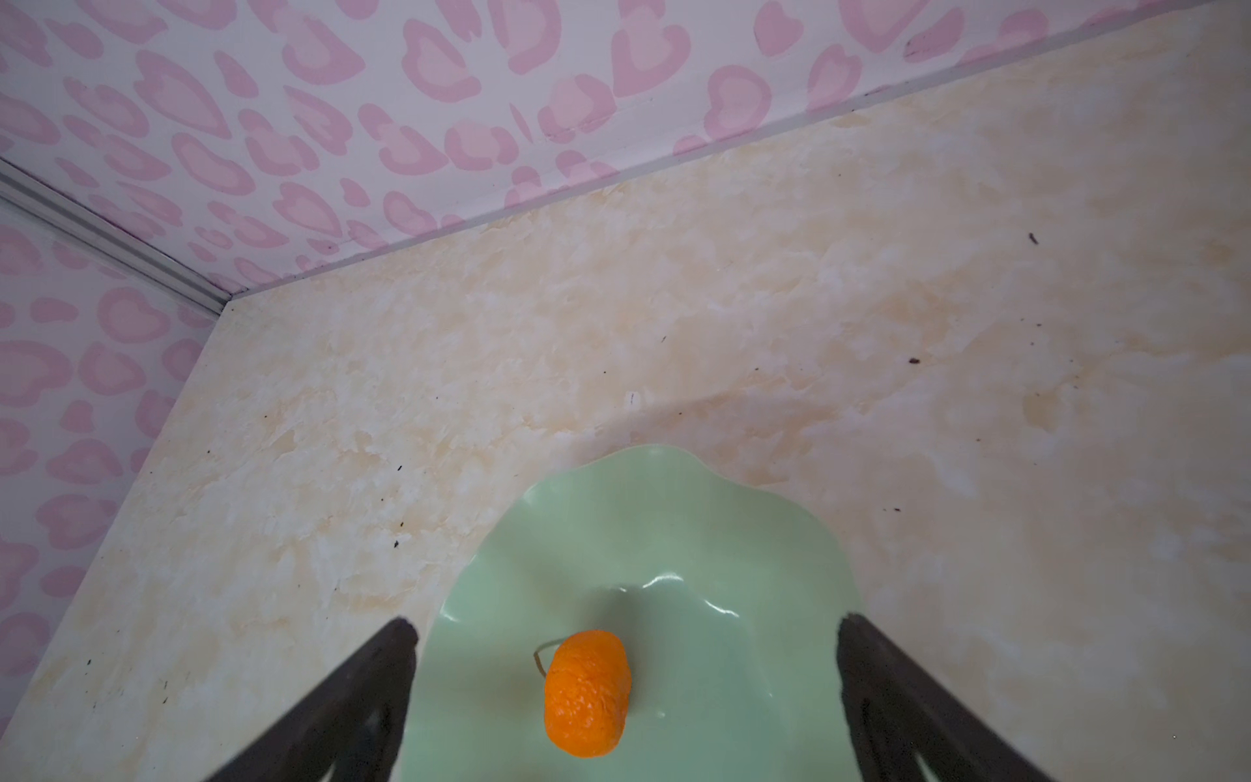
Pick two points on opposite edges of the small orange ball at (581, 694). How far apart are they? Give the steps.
Actual size: about 3.9 cm
Edge pixels: (545, 694), (629, 694)
Size in the image = 629 - 545 = 84 px
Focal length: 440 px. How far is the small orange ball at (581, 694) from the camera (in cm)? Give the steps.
Distance = focal length * actual size / size in the image = 440 * 3.9 / 84 = 20.4 cm
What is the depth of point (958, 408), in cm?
23.3
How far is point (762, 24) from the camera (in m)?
0.332
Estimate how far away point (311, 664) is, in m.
0.322
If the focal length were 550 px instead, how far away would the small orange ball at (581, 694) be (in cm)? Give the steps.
Distance = focal length * actual size / size in the image = 550 * 3.9 / 84 = 25.5 cm
